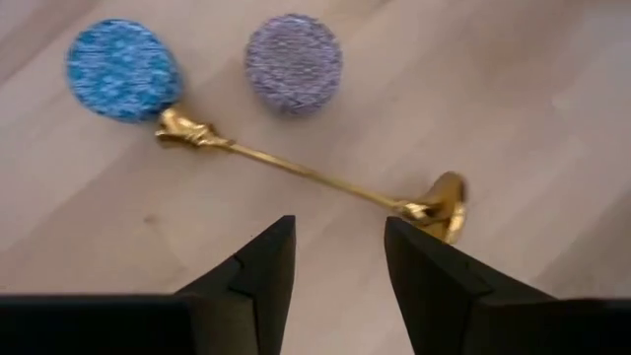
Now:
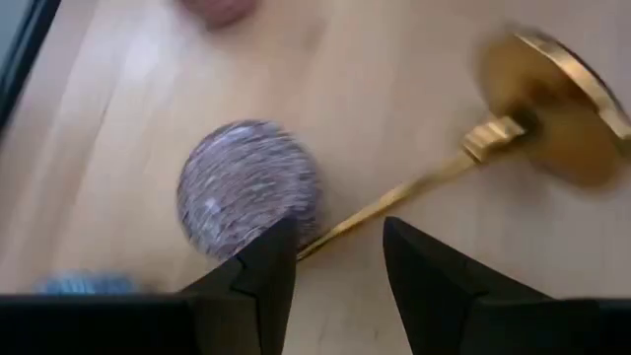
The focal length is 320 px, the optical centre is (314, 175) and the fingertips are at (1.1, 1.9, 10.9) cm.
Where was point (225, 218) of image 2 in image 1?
[276, 73]
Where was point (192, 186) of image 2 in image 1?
[261, 43]
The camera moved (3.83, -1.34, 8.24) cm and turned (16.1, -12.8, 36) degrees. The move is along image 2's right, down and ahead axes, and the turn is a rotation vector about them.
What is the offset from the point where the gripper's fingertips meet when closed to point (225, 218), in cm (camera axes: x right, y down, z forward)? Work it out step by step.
Match in image 1: (276, 73)
Lens distortion: small
Without the rotation = (276, 73) rotated by (-16.1, 12.8, -36) degrees = (321, 180)
Parallax in x = 321 − 225 = 96 px
Pixels from centre = 321 − 314 = 7 px
Depth = (focal length × move right − pixels from centre × move ahead) / parallax = (320 × 3.83 − 7 × 8.24) / 96 = (1225.6 − 57.68) / 96 = 1167.92 / 96 = 12.2 cm
Right of the camera = (x − centre x) × depth / focal length = (225 − 314) × 12.2 / 320 = -3.4 cm
Down from the camera = (y − centre y) × depth / focal length = (218 − 175) × 12.2 / 320 = 1.6 cm
From the fingertips = (right, down, depth) − fingertips = (-3.4, 1.6, 12.2) − (1.1, 1.9, 10.9) = (-4.5, -0.3, 1.3) cm
Between the fingers? maybe
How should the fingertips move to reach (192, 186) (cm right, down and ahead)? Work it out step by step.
Match in image 1: (261, 43)
Lens distortion: small
Without the rotation = (261, 43) rotated by (-16.1, 12.8, -36) degrees = (295, 167)
Parallax in x = 295 − 192 = 103 px
Pixels from centre = 295 − 314 = -19 px
Depth = (focal length × move right − pixels from centre × move ahead) / parallax = (320 × 3.83 − (-19) × 8.24) / 103 = (1225.6 − (-156.56)) / 103 = 1382.16 / 103 = 13.4 cm
Right of the camera = (x − centre x) × depth / focal length = (192 − 314) × 13.4 / 320 = -5.1 cm
Down from the camera = (y − centre y) × depth / focal length = (186 − 175) × 13.4 / 320 = 0.5 cm
From the fingertips = (right, down, depth) − fingertips = (-5.1, 0.5, 13.4) − (1.1, 1.9, 10.9) = (-6.2, -1.4, 2.5) cm
Between the fingers? no
